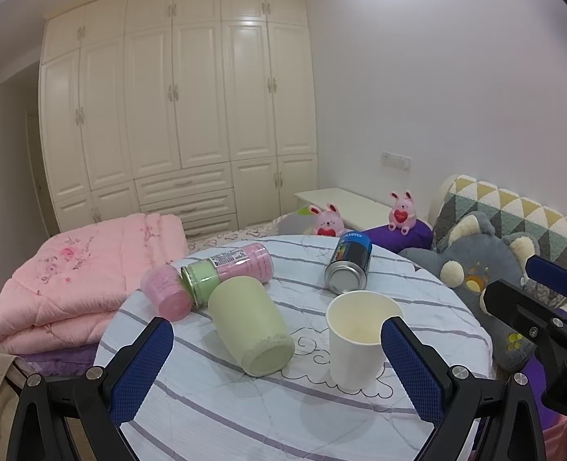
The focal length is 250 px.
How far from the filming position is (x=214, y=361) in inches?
10.14

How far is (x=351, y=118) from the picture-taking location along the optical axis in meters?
1.649

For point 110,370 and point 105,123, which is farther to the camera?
point 105,123

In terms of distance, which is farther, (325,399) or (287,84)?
(287,84)

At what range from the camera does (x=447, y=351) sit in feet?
0.771

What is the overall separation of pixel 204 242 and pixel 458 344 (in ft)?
5.106

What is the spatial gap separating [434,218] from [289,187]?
1443 millimetres

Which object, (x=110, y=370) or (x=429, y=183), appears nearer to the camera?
(x=110, y=370)

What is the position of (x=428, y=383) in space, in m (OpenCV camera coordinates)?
(0.048, 0.049, 0.061)

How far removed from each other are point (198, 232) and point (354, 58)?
180.9 centimetres

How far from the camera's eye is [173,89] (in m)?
1.559

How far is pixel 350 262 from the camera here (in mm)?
347

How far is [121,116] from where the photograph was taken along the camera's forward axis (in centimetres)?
146.2

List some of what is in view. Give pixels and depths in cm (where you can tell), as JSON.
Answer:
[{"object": "white paper cup", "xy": [356, 339]}, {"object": "round table", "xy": [281, 435], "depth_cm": 17.0}, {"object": "blue can", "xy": [348, 262], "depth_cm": 34.8}, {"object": "folded pink quilt", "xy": [77, 272], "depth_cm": 72.2}, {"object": "pale green cup", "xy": [250, 323], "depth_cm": 24.1}]

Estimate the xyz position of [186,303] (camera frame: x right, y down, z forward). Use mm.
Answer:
(-138, 103, 328)

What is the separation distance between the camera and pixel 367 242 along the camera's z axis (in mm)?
417

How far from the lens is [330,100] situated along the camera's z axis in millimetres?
1812

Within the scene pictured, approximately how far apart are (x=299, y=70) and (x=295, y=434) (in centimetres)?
231.5
